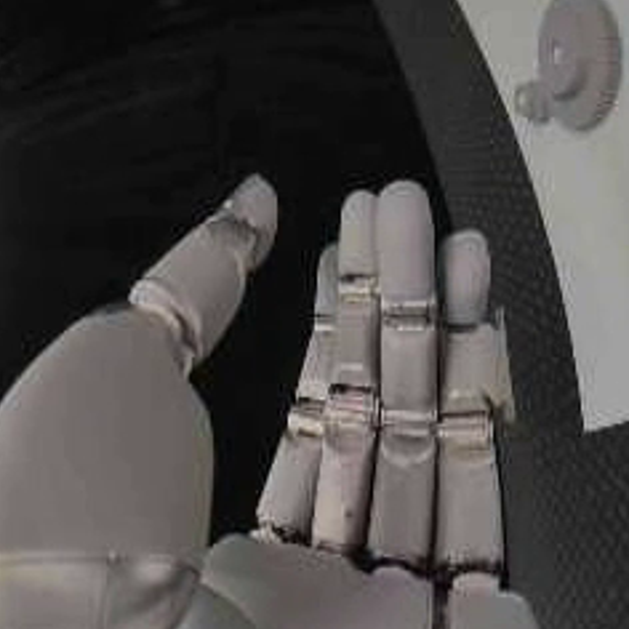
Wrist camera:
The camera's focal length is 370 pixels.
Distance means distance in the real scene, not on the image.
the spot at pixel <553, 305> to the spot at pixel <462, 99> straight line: 17cm.
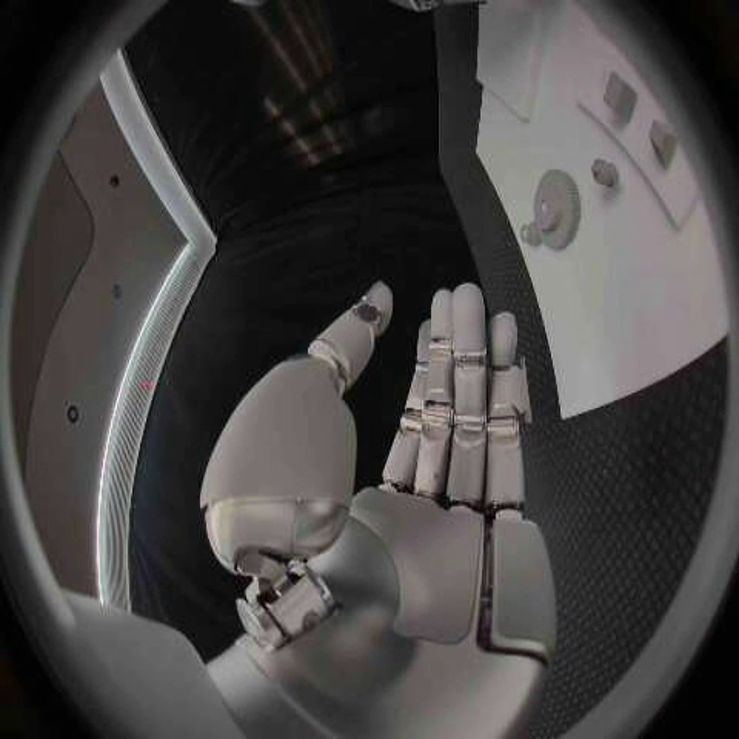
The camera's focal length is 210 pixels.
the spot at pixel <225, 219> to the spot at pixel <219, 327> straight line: 91cm.
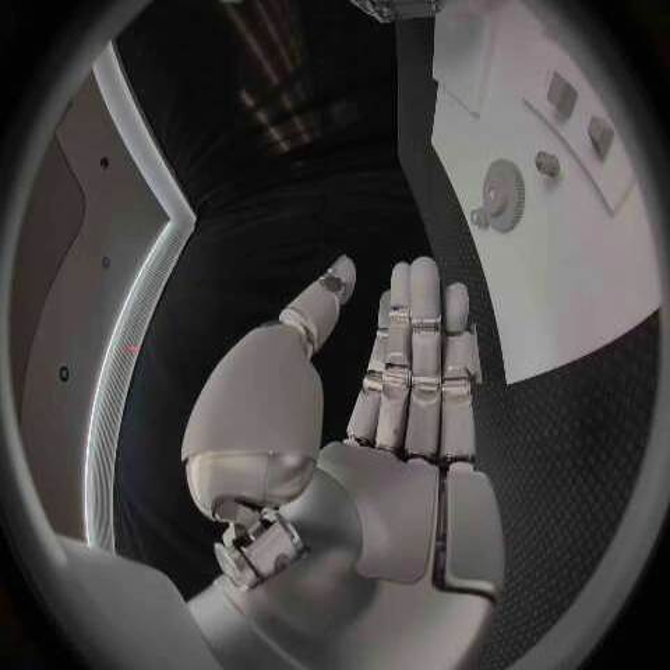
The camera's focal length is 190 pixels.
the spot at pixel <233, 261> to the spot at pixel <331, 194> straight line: 67cm.
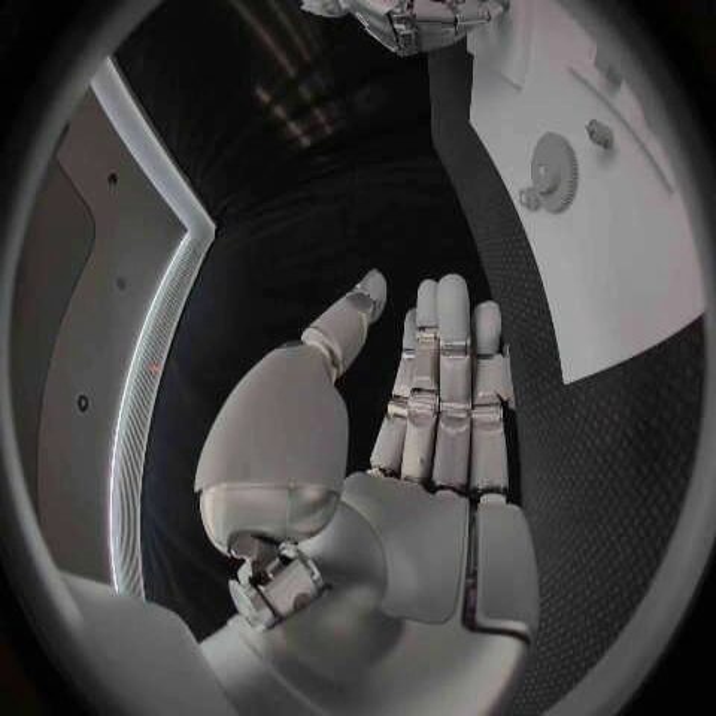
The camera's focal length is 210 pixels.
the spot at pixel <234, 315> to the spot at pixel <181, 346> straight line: 64cm.
